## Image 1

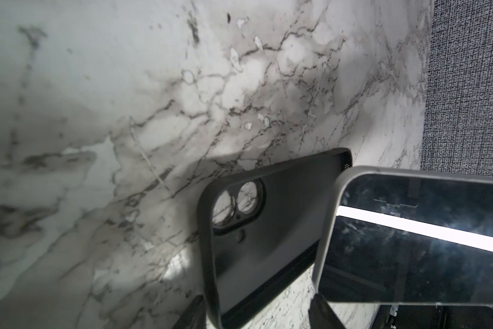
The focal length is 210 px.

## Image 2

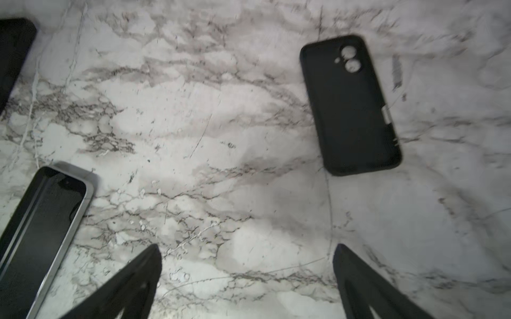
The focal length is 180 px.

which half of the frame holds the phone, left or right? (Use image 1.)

Right.

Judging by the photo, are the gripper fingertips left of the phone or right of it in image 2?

Left.

